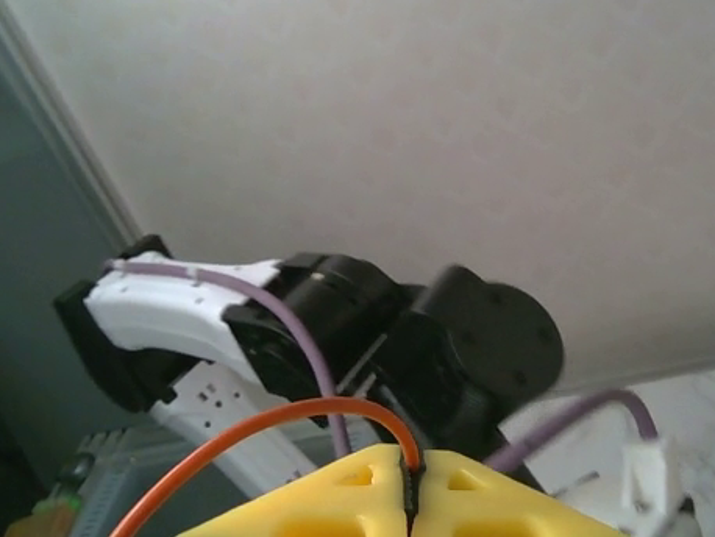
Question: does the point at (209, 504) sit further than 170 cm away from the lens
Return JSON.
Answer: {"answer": false}

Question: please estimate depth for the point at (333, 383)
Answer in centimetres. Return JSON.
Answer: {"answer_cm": 30.9}

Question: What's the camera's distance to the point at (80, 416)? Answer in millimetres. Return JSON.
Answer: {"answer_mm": 2088}

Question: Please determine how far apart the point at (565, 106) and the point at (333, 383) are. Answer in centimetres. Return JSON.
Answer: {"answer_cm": 44.5}

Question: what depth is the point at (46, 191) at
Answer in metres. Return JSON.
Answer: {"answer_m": 1.604}

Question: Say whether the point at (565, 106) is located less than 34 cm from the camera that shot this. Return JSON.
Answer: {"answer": false}

